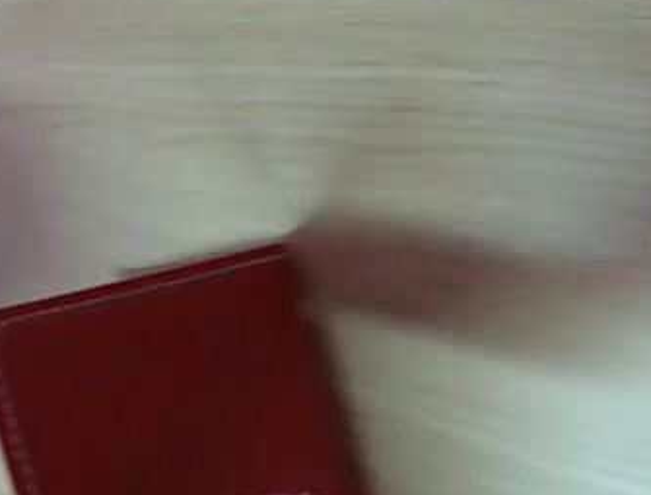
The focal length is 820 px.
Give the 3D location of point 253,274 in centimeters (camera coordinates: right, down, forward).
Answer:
(-1.6, 0.6, 17.9)

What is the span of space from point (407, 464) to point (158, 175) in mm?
101

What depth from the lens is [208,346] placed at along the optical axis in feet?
0.56

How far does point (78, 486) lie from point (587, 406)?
0.318 ft

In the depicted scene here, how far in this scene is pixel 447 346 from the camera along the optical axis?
16.3 cm

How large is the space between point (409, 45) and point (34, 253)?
0.18 meters

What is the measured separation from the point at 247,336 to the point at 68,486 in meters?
0.05

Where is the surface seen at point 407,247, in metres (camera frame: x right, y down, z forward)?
(0.016, 0.000, 0.165)

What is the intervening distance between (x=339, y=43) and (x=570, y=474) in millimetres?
99

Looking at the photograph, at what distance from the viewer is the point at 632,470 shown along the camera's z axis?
139 mm

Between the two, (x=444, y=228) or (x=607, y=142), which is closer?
(x=607, y=142)

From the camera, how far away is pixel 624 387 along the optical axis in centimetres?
13.8

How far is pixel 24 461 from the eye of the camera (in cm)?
14.4

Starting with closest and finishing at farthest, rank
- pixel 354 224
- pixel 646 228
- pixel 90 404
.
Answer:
pixel 646 228, pixel 90 404, pixel 354 224

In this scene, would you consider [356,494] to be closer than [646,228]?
No

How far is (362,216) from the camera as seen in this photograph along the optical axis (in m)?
0.17

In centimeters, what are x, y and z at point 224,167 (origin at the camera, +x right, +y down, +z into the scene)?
(-2.4, -1.9, 19.8)

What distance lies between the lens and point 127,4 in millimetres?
215

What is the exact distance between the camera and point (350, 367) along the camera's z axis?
182 millimetres

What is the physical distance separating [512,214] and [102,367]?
8.3 cm

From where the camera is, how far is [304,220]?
7.21 inches

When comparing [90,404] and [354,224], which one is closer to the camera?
[90,404]

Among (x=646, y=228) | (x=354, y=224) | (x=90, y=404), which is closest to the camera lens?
(x=646, y=228)
